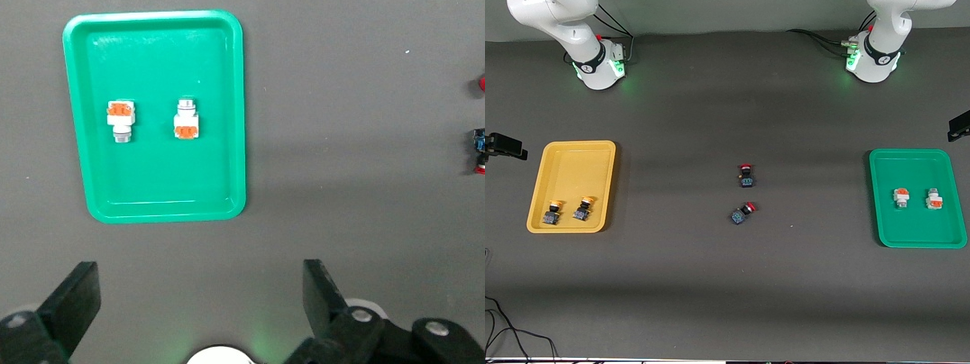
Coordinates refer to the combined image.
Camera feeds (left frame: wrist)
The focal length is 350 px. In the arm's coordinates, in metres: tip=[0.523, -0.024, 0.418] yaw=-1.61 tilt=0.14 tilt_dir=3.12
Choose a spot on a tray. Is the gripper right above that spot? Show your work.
Tray: pixel (158, 174)
Where the gripper would land: (217, 130)
Error right in the image ≈ -0.102 m
Error up in the image ≈ -0.076 m
Image right, in the arm's axes = (cos(yaw), sin(yaw)) = (cos(-1.61), sin(-1.61)) = (-0.039, -0.999)
Image up, in the arm's axes = (-sin(yaw), cos(yaw)) = (0.999, -0.039)
Move = error right × image right + error up × image up = -0.102 × (-0.039, -0.999) + (-0.076) × (0.999, -0.039) = (-0.072, 0.105) m
Target = tip + move = (0.523, -0.024) + (-0.072, 0.105) = (0.451, 0.081) m
Length of the move = √((-0.072)² + 0.105²) = 0.127 m
Lined up (within 0.02 m)? 0.127 ≥ 0.02, so no
